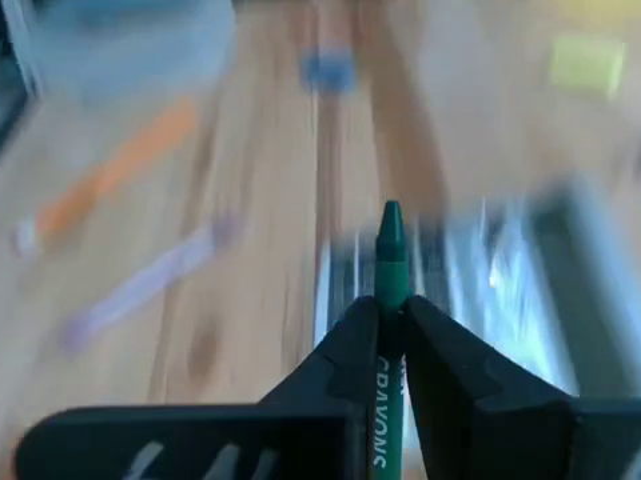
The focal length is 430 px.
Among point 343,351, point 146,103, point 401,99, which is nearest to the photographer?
point 343,351

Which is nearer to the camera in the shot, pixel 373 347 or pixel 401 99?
pixel 373 347

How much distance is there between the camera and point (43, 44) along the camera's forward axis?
1.401 feet

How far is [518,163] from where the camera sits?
0.273 metres

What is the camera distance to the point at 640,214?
0.231m

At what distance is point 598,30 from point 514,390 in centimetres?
38.7

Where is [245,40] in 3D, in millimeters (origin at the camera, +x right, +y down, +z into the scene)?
(-77, -207, 455)

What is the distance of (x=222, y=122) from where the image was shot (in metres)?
0.379

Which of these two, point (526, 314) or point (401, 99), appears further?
point (401, 99)

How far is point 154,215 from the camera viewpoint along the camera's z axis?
1.084ft

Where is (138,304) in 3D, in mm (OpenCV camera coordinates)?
(-115, 41, 284)

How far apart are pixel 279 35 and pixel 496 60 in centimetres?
22.1

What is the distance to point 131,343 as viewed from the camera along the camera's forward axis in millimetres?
268

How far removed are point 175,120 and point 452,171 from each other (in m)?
0.253

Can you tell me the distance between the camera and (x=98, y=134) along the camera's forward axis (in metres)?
0.414

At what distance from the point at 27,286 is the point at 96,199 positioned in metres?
0.081

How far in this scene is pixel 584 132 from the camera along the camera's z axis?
274mm

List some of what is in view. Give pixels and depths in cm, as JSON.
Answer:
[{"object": "green crayon", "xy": [387, 247], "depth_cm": 9.7}]
